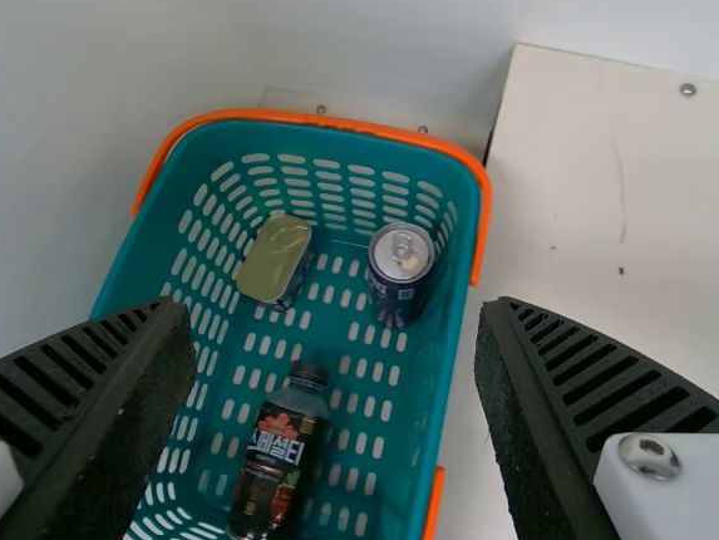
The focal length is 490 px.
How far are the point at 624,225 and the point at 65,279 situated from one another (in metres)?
0.49

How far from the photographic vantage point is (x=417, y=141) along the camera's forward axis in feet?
1.31

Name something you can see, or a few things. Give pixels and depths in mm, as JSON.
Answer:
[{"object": "bottle", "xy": [280, 459], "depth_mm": 431}]

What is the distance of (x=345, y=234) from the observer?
1.836ft

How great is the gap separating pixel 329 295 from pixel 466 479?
0.849ft

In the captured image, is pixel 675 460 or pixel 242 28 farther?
pixel 242 28

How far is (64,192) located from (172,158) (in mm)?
99

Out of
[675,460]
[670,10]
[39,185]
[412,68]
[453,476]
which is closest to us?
[675,460]

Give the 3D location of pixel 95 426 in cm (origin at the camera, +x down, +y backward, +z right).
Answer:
(2.5, -7.8, -4.2)

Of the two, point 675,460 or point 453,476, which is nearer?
point 675,460

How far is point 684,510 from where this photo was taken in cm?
5.8

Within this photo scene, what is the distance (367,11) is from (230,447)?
476 millimetres

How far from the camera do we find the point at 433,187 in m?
0.43

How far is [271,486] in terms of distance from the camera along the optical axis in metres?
0.42

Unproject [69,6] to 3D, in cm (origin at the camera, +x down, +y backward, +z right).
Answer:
(-19.8, -36.6, -21.8)

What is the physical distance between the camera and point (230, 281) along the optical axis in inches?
20.27

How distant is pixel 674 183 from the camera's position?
0.42 m

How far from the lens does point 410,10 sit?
19.41 inches
